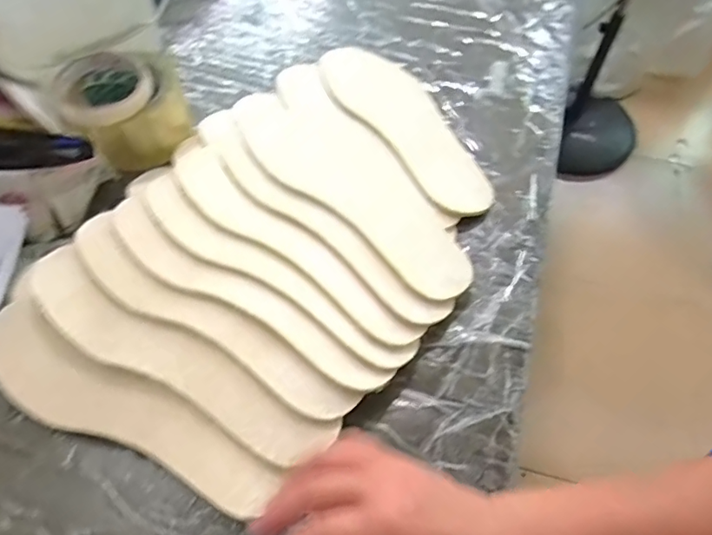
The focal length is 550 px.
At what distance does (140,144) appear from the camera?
52.6cm

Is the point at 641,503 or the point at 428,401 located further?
the point at 428,401

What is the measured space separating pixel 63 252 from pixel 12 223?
54 millimetres

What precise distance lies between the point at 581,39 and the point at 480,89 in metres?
1.215

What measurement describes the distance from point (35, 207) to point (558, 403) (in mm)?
1540

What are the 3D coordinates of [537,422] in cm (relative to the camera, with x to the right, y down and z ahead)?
(54.5, 46.4, 164.3)

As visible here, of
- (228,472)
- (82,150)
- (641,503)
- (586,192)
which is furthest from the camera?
(586,192)

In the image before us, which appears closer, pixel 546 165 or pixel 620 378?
pixel 546 165

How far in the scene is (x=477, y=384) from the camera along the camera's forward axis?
423 mm

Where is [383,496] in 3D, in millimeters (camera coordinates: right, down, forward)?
(14, 119, 286)

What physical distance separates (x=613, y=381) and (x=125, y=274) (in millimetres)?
1501

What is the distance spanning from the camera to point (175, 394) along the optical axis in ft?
1.302

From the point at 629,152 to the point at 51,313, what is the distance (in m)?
1.792

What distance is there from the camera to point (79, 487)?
0.383 meters

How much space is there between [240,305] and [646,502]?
0.294 meters

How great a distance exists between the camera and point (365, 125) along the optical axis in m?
0.562

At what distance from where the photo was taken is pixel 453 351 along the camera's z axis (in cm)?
43.4

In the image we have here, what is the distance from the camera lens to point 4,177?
0.455 meters

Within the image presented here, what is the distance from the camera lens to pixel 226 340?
410 mm

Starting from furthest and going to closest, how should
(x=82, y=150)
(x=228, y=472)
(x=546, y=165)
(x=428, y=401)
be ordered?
1. (x=546, y=165)
2. (x=82, y=150)
3. (x=428, y=401)
4. (x=228, y=472)

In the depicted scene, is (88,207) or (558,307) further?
(558,307)

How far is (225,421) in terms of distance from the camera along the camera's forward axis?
0.386 meters

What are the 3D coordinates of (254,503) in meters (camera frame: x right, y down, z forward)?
(-0.067, 0.156, 0.364)
